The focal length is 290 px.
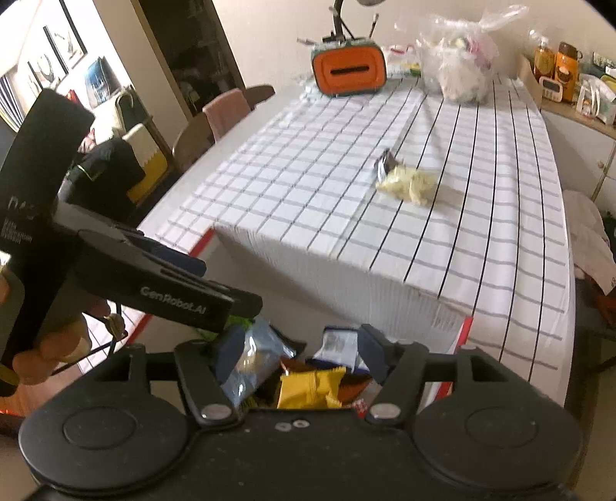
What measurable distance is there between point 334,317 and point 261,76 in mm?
1310

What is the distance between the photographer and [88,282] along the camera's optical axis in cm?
9.8

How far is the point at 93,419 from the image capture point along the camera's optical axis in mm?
44

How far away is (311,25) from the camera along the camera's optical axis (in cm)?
85.8

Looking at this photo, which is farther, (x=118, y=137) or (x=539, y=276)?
(x=118, y=137)

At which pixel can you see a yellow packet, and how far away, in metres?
(308, 389), 0.207 metres

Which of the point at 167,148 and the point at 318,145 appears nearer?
the point at 318,145

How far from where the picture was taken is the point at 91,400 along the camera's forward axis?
4.9cm

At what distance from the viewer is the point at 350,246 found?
38.8cm

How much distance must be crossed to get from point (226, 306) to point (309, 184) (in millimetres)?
386

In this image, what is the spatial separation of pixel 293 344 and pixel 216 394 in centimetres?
25.0

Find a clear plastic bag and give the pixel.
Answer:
(462,58)

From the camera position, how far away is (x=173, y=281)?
117 mm

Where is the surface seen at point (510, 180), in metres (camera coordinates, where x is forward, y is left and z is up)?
(0.382, -0.356, 0.141)

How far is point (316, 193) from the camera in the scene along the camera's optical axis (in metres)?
0.467

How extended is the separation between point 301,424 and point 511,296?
0.338 m

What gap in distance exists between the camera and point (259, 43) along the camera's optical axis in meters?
1.016

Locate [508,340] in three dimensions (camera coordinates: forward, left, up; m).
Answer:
(0.253, -0.232, -0.088)

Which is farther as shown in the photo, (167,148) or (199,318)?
(167,148)
